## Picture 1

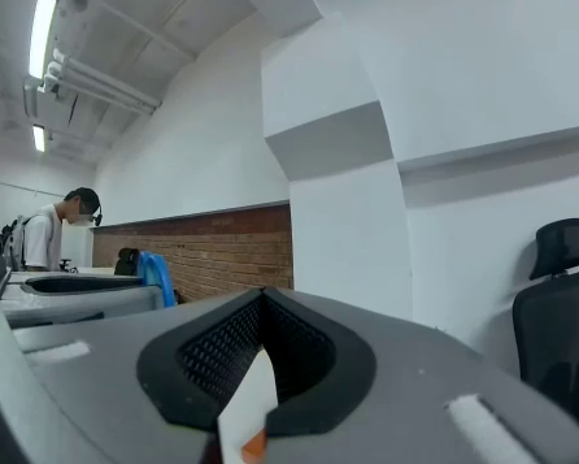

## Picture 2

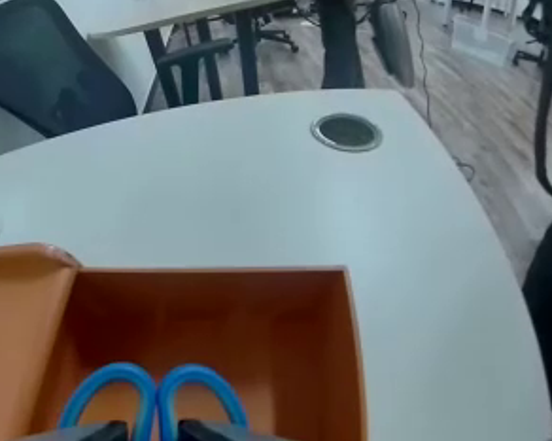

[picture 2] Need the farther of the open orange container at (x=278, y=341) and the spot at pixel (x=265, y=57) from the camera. spot at pixel (x=265, y=57)
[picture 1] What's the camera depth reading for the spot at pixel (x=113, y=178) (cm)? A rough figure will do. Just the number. 247
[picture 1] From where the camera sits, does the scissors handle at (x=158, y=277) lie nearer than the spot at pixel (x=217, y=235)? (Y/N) Y.
